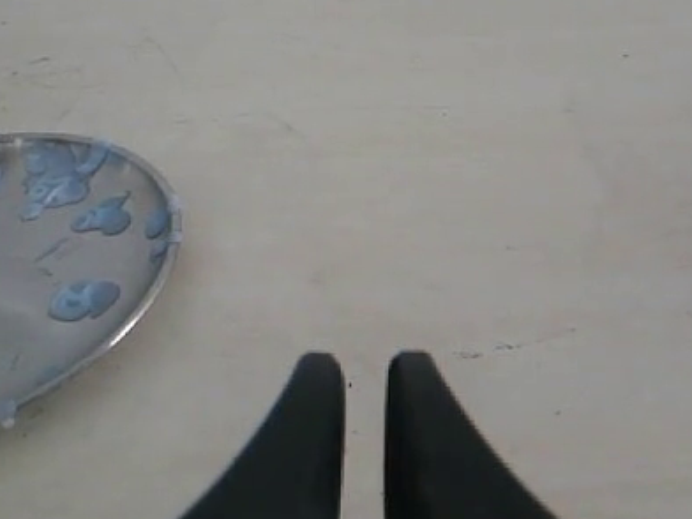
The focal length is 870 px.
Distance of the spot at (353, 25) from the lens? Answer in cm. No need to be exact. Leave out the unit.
57

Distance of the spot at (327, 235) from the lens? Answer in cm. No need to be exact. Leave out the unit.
41

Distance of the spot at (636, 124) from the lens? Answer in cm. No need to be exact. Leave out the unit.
46

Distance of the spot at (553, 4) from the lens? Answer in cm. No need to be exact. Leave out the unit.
58

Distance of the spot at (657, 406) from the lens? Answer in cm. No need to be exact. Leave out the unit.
32

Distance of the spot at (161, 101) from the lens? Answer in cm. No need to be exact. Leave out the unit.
52

